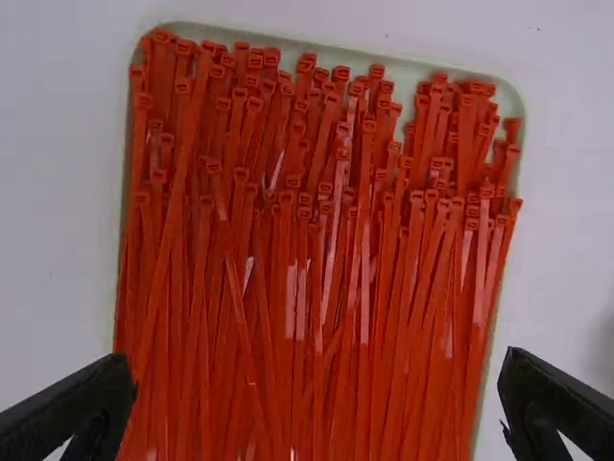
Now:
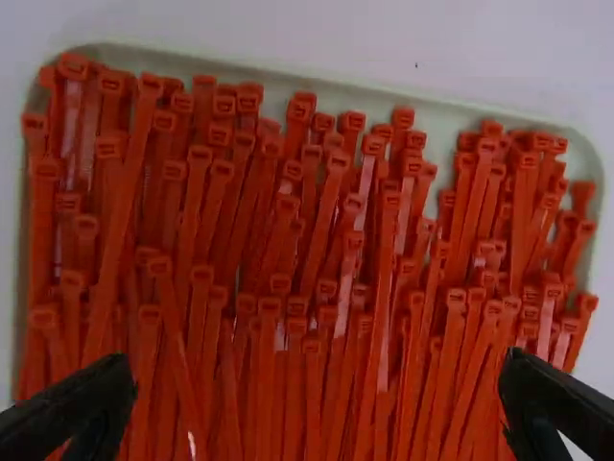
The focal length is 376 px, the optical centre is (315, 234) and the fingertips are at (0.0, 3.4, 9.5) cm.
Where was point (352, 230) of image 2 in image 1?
[342, 147]
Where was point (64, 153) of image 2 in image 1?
[154, 92]
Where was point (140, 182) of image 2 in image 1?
[201, 112]
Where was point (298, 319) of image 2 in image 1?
[306, 207]
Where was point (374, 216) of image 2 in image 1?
[358, 138]
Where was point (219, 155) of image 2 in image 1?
[252, 94]
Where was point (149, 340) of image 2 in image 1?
[205, 219]
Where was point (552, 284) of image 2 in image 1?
[486, 188]
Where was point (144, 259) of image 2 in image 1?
[203, 163]
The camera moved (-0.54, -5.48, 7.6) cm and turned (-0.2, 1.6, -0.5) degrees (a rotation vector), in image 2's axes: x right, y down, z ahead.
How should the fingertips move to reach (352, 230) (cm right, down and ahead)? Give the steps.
In image 1: (342, 147)
Lens distortion: small
Corrected for the turn = (342, 147) rotated by (0.2, -1.6, 0.5) degrees = (332, 146)
Shift in y = 146 - 230 = -84 px
Pixels from centre = 146 - 234 = -88 px
Depth = (focal length × move down - pixels from centre × move ahead) / shift = (376 × (-5.48) - (-88) × 7.6) / (-84) = (-2060.48 - (-668.8)) / (-84) = -1391.68 / (-84) = 16.6 cm
Right of the camera = (x - centre x) × depth / focal length = (352 - 315) × 16.6 / 376 = 1.6 cm
Down from the camera = (y - centre y) × depth / focal length = (230 - 234) × 16.6 / 376 = -0.2 cm
From the fingertips = (right, down, depth) - fingertips = (1.6, -0.2, 16.6) - (0.0, 3.4, 9.5) = (1.6, -3.6, 7.1) cm
Between the fingers? no
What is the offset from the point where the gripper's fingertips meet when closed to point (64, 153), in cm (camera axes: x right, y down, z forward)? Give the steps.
In image 1: (154, 92)
Lens distortion: small
Corrected for the turn = (154, 92) rotated by (0.2, -1.6, 0.5) degrees = (142, 87)
Shift in x = 142 - 64 = 78 px
Pixels from centre = 142 - 315 = -173 px
Depth = (focal length × move right - pixels from centre × move ahead) / shift = (376 × (-0.54) - (-173) × 7.6) / 78 = (-203.04 - (-1314.8)) / 78 = 1111.76 / 78 = 14.3 cm
Right of the camera = (x - centre x) × depth / focal length = (64 - 315) × 14.3 / 376 = -9.5 cm
Down from the camera = (y - centre y) × depth / focal length = (153 - 234) × 14.3 / 376 = -3.1 cm
From the fingertips = (right, down, depth) - fingertips = (-9.5, -3.1, 14.3) - (0.0, 3.4, 9.5) = (-9.5, -6.5, 4.8) cm
Between the fingers? no
